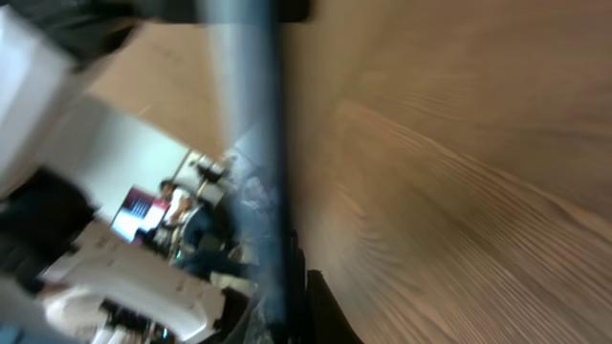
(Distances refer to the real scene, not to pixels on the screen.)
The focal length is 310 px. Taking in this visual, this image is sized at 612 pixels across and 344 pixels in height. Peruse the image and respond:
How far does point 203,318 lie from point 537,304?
1.290 feet

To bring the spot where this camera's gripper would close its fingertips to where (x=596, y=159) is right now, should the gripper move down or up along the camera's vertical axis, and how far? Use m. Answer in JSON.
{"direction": "up", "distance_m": 0.045}

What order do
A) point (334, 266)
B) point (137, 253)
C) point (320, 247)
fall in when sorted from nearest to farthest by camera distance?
1. point (137, 253)
2. point (334, 266)
3. point (320, 247)

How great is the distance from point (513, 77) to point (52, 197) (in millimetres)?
612

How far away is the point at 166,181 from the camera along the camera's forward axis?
374.9cm

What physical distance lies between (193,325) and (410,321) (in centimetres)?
28.8

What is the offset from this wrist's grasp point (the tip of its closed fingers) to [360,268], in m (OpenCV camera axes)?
(0.087, 0.113, 0.375)

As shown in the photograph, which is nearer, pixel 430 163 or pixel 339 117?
pixel 430 163

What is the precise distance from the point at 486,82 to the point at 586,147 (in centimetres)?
18.8

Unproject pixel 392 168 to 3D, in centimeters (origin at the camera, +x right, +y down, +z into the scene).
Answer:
(15.2, -0.4, 53.2)

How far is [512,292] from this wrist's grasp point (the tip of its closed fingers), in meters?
0.28

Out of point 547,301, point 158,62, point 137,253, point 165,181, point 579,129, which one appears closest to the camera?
point 547,301

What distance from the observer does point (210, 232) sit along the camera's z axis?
3549mm

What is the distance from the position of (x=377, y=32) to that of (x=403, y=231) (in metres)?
0.67

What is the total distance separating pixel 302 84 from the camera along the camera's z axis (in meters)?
0.90

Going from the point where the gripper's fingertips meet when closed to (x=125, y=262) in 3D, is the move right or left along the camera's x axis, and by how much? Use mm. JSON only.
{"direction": "left", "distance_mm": 239}

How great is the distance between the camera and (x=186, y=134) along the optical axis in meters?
0.89

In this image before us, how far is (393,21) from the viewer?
0.89 m

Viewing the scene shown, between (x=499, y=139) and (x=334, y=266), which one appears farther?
(x=334, y=266)

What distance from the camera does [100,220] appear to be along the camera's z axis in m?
0.43

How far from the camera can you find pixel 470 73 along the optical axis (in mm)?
485

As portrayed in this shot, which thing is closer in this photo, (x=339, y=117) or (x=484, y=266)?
(x=484, y=266)

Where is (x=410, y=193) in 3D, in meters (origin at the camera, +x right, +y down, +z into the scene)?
(0.159, 0.034, 0.461)

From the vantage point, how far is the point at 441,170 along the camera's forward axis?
0.43m

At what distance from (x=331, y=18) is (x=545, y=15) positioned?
55.1cm

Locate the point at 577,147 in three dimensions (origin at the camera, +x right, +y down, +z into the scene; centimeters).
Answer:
(26.4, -2.2, 29.7)

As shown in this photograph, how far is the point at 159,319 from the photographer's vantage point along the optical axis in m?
0.42
